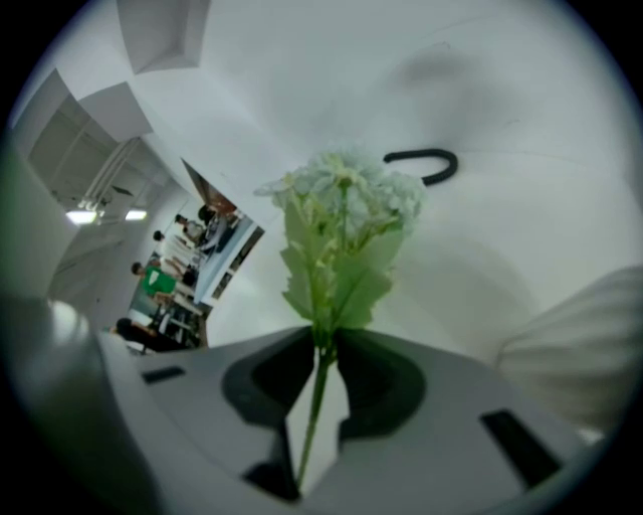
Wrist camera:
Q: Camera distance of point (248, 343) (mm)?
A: About 67 mm
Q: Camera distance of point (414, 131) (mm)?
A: About 198 mm
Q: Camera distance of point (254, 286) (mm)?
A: About 328 mm
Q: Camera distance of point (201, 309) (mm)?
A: About 2931 mm
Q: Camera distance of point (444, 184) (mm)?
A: About 177 mm
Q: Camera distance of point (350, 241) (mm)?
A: About 100 mm
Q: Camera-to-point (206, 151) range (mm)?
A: About 314 mm
